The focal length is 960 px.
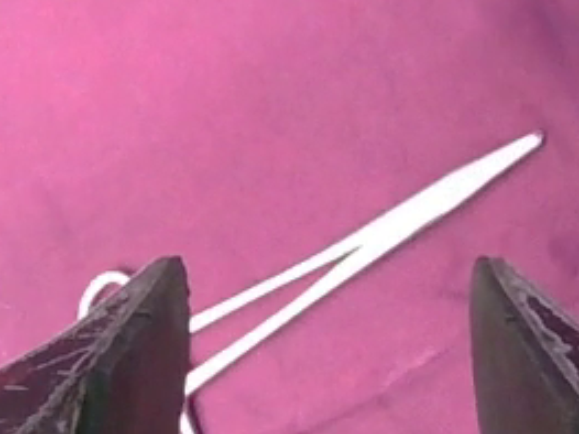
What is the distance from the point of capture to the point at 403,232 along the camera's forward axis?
0.761 feet

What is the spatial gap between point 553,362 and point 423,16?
0.142 meters

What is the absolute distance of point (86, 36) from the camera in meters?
0.302

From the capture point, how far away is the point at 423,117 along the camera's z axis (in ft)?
0.745

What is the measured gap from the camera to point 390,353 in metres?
0.236

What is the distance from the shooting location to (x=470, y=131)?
22.0 cm

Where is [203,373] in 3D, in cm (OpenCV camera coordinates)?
(-2.3, 4.3, 27.5)

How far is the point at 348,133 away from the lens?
24.1 cm

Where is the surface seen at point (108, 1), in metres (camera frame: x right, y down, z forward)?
(-0.055, -0.067, 0.295)

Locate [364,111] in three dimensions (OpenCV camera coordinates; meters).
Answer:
(0.019, -0.027, 0.238)

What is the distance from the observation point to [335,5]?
9.52 inches

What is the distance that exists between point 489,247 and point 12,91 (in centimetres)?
18.3

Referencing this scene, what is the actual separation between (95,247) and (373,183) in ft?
0.344

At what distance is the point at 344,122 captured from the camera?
24.2 cm

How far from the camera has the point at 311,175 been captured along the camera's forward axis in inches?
9.79
